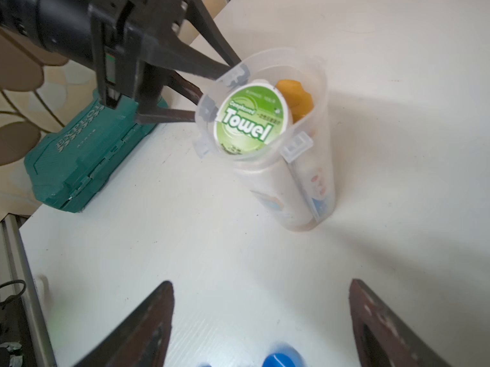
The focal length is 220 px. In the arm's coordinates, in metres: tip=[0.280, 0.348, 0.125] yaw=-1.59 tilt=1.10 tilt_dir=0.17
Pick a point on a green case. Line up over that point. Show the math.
Green case: at (70, 164)
Where the gripper would land: (306, 311)
Offset right in the image: about -0.347 m
Offset up in the image: about 0.191 m
Image right, in the arm's axes = (cos(yaw), sin(yaw)) = (cos(-1.59), sin(-1.59)) = (-0.019, -1.000)
Image up, in the arm's axes = (-sin(yaw), cos(yaw)) = (1.000, -0.019)
Move = offset right * image right + offset up * image up = -0.347 * (-0.019, -1.000) + 0.191 * (1.000, -0.019) = (0.198, 0.343) m
Goal = tip + move = (0.280, 0.348) + (0.198, 0.343) = (0.478, 0.691) m
Distance to move = sqrt(0.198^2 + 0.343^2) = 0.396 m
Lined up already (within 0.02 m)? 0.396 >= 0.02, so no
